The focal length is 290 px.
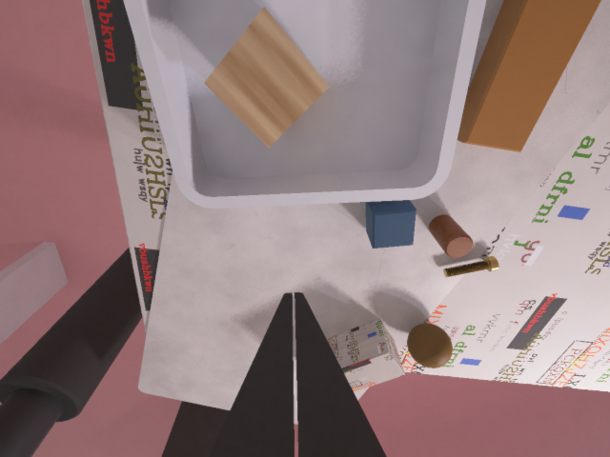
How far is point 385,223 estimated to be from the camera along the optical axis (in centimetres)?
19.6

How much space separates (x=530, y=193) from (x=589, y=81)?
0.076 m

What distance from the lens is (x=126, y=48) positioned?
17.2 cm

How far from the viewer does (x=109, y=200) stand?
1224 millimetres

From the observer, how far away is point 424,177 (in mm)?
180

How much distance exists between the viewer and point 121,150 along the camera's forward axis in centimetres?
20.2

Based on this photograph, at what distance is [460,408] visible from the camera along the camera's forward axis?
2.019m

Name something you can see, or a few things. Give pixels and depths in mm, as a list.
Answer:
- box (367, 355): 257 mm
- cylinder (450, 236): 201 mm
- tray (348, 131): 191 mm
- ball (430, 346): 255 mm
- block (390, 223): 196 mm
- bolt (472, 267): 241 mm

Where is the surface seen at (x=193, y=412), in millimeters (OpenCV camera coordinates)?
(-613, 1010, 1565)

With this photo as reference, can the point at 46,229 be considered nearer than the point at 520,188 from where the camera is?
No

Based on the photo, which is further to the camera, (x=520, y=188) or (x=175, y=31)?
(x=520, y=188)

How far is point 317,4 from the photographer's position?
15.7 cm

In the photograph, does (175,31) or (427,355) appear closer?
(175,31)

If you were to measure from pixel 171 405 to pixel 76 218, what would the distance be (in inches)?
58.45

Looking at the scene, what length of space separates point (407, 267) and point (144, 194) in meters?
0.224

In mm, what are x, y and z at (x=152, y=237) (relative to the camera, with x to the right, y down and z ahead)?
(-128, 8, 238)

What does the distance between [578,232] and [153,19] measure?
33.1 cm

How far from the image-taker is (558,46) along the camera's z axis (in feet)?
0.495
